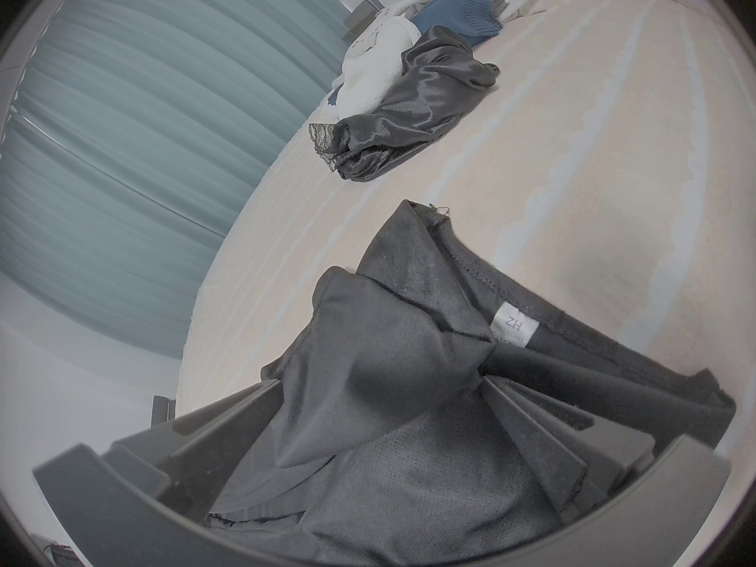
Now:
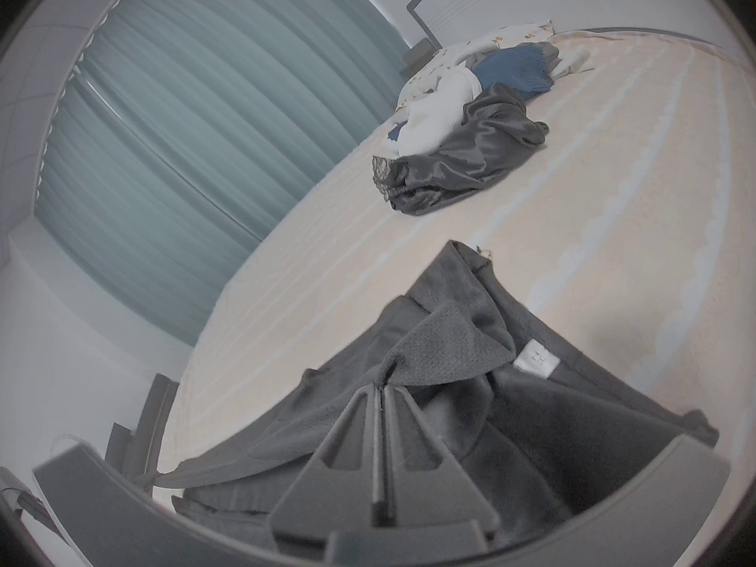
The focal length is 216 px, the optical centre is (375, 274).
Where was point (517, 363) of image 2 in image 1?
[489, 332]
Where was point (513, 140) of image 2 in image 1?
[459, 84]
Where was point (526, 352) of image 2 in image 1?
[499, 318]
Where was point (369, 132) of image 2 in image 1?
[316, 104]
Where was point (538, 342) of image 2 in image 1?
[511, 304]
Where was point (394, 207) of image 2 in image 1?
[342, 176]
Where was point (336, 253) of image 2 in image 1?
[292, 236]
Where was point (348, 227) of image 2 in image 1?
[301, 206]
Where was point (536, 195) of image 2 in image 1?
[492, 138]
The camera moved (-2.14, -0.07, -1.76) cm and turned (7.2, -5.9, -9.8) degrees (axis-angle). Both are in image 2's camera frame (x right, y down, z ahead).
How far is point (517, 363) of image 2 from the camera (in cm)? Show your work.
Same point in image 1: (489, 332)
Lens distortion: too large to triangulate
Depth ≈ 10.2 cm
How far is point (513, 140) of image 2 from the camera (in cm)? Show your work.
Same point in image 1: (459, 84)
Lens distortion: too large to triangulate
Depth ≈ 18.0 cm
